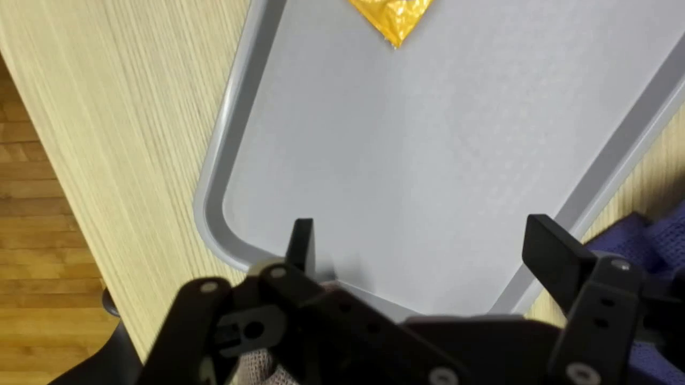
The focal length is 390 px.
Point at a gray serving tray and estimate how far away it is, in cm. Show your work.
Pixel: (374, 161)
Endpoints: (205, 159), (638, 159)
Apparent size = 638 - 205 = 433 px
Actual size: about 33.2 cm
Distance = focal length * actual size / apparent size = 390 * 33.2 / 433 = 29.9 cm
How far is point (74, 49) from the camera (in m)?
0.311
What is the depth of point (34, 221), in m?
1.248
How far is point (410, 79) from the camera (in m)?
0.297
